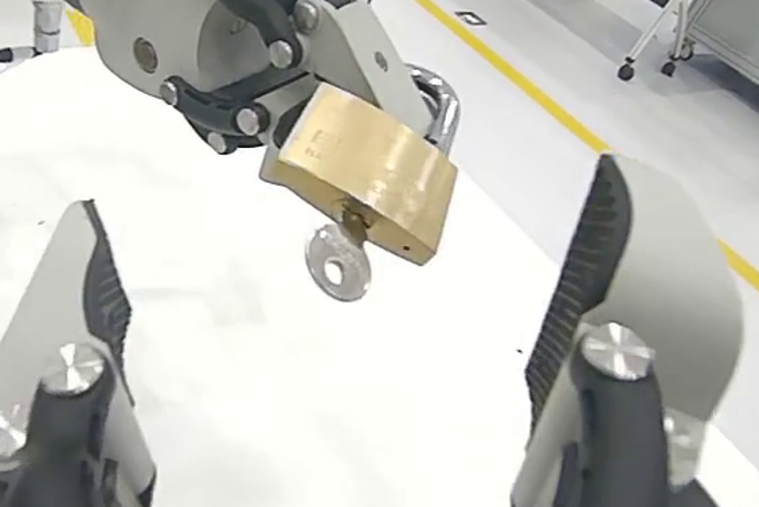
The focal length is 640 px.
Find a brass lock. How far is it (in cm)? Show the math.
Location: (366, 170)
Edge pixels: (296, 125), (444, 227)
Size in the image = √((444 - 296)² + (227 - 125)²) = 180 px
Actual size ≈ 4.6 cm
Depth = focal length × actual size / size in the image = 640 × 4.6 / 180 = 16.4 cm
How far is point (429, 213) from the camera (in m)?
0.161
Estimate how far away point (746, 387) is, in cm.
156.4
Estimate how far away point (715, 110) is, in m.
2.810
